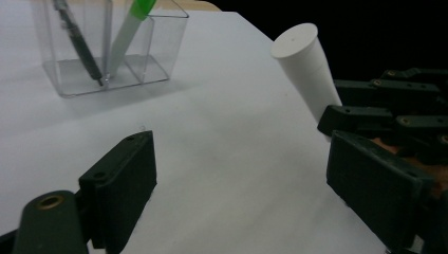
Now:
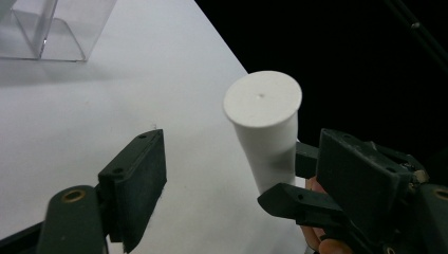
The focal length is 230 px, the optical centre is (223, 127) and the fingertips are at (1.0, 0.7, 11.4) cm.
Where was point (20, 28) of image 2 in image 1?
[127, 66]
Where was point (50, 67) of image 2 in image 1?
[149, 87]
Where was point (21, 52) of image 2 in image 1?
[130, 81]
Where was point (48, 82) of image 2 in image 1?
[150, 97]
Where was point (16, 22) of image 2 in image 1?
[124, 63]
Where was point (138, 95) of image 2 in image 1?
[211, 96]
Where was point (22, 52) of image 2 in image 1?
[131, 81]
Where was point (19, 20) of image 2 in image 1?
[126, 61]
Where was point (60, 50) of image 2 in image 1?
[151, 74]
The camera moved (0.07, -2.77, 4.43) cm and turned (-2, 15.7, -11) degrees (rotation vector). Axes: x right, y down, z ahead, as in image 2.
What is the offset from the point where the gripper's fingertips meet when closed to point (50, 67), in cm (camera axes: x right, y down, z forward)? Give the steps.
Same point in image 1: (149, 87)
Lens distortion: small, but the shift is too small to rely on once the turn is undone
Depth by eye ≈ 19.8 cm
Right of the camera ≈ -15.1 cm
Down from the camera ≈ -5.2 cm
Offset = (right, down, depth) - fingertips = (-15.1, -5.2, 19.8) - (1.0, 0.7, 11.4) = (-16.1, -5.9, 8.4) cm
Would the fingertips close on that exact spot? no
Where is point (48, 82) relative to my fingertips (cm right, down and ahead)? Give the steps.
Same point in image 1: (150, 97)
Lens distortion: small, but the shift is too small to rely on once the turn is undone
Depth by eye ≈ 19.0 cm
Right of the camera ≈ -14.7 cm
Down from the camera ≈ -3.8 cm
Offset = (right, down, depth) - fingertips = (-14.7, -3.8, 19.0) - (1.0, 0.7, 11.4) = (-15.7, -4.5, 7.6) cm
Would the fingertips close on that exact spot? no
